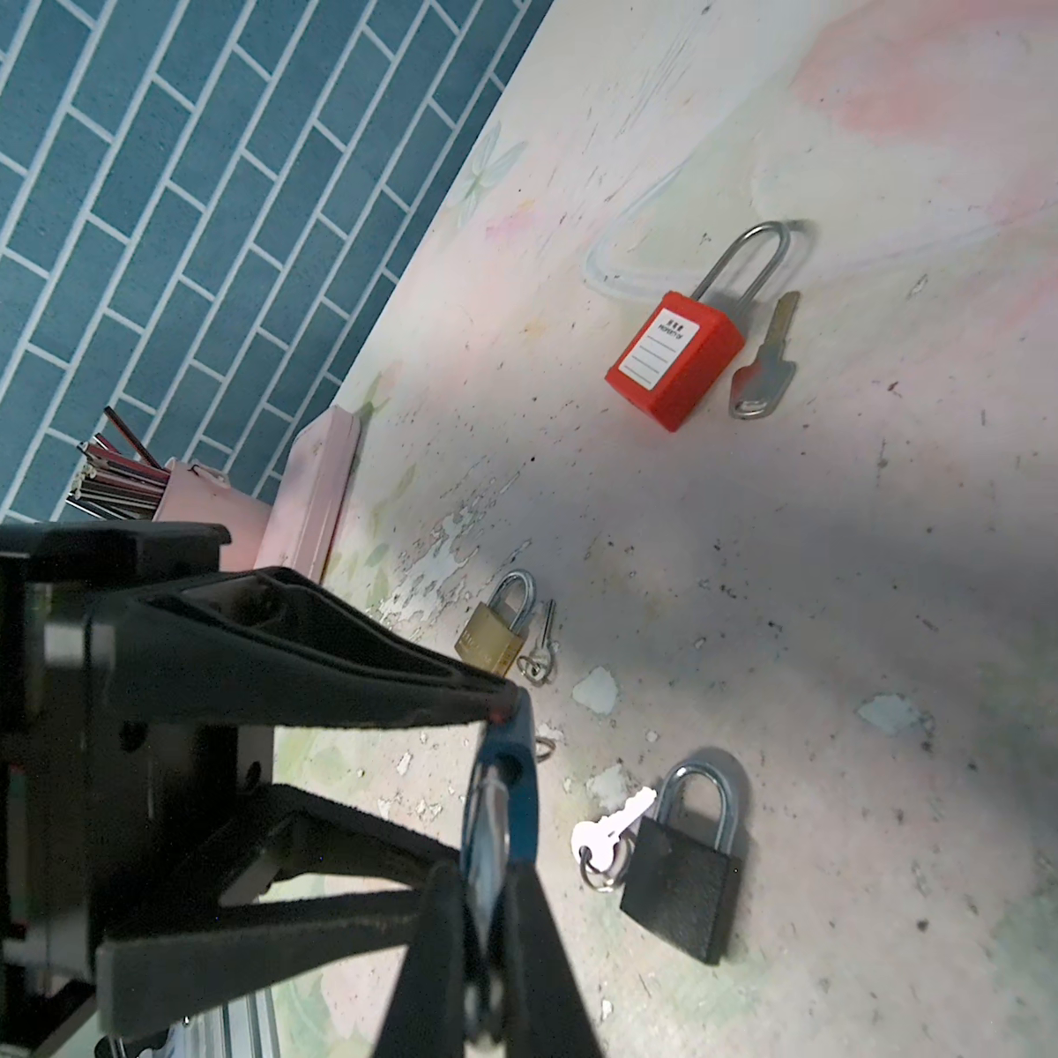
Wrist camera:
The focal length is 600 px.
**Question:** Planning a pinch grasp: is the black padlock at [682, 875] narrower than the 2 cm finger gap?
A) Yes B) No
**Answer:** B

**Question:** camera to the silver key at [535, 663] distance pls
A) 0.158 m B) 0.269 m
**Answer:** B

